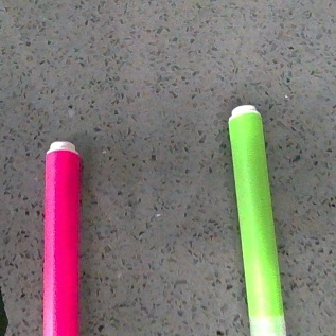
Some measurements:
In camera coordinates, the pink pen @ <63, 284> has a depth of 17.3 centimetres.
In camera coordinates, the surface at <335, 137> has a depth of 21.0 centimetres.
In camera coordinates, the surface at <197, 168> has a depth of 20.3 centimetres.
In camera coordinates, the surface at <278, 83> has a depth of 21.8 centimetres.
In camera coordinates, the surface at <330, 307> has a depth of 18.7 centimetres.
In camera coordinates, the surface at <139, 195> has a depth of 19.8 centimetres.
